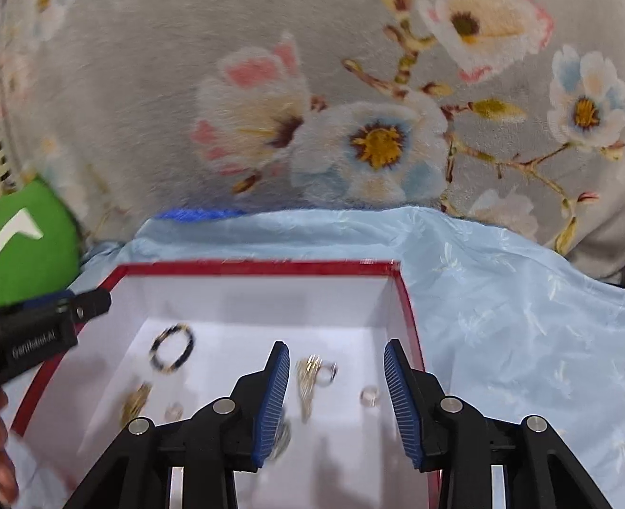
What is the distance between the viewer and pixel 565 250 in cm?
33.9

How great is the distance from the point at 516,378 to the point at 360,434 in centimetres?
17.2

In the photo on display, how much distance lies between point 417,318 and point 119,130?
505 millimetres

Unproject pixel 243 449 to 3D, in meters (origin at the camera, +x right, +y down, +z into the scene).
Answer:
(-0.018, 0.047, 0.060)

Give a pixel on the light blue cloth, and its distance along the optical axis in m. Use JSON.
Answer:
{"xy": [525, 338], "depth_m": 0.259}

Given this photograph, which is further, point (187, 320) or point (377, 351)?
point (187, 320)

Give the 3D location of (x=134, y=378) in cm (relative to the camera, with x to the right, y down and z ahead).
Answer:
(-20.6, 13.4, 26.8)

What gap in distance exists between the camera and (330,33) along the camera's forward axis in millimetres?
264

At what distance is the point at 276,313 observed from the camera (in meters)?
0.316

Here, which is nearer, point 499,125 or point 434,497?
point 434,497

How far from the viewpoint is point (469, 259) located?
33.3 cm

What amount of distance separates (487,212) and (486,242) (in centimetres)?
4.8

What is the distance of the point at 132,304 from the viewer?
1.066ft

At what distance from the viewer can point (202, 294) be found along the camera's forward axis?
313mm

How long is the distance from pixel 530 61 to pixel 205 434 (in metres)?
0.436

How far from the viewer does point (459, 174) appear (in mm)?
365

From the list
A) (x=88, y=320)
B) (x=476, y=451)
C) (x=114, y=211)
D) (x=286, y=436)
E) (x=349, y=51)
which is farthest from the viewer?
(x=114, y=211)

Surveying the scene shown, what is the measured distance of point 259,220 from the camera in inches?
15.52
